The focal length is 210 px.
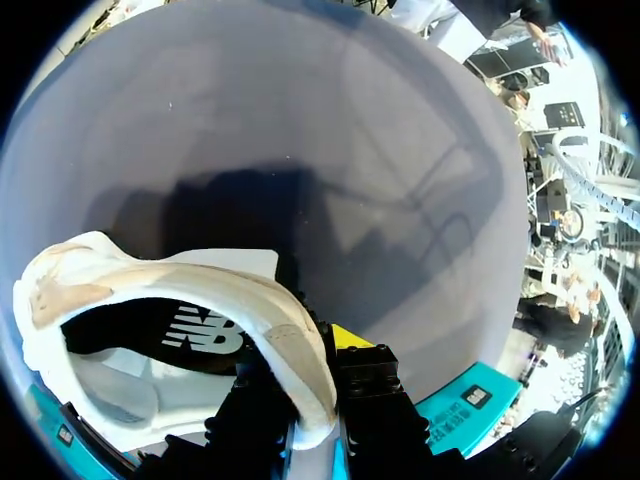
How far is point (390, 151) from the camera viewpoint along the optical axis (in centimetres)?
18.9

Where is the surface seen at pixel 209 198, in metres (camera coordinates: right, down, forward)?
(-0.082, -0.035, 0.143)

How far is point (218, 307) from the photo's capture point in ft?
0.22

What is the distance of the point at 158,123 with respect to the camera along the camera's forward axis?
118 mm

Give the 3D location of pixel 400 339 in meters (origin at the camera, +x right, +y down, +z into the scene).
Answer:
(0.098, 0.112, 0.220)

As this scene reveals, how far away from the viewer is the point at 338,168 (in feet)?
0.57

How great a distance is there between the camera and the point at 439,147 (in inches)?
8.33

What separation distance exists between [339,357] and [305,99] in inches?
7.65

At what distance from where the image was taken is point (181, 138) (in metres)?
0.13

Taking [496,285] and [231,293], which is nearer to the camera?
[231,293]

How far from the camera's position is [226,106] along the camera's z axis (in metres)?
0.14

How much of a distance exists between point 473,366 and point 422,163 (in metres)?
0.44

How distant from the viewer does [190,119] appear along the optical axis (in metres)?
0.13

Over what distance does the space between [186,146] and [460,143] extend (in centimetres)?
33.0

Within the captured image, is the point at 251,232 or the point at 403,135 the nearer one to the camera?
the point at 251,232

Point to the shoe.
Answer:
(150,300)

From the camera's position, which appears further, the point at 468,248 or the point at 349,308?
the point at 468,248

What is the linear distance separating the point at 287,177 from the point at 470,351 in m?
0.44
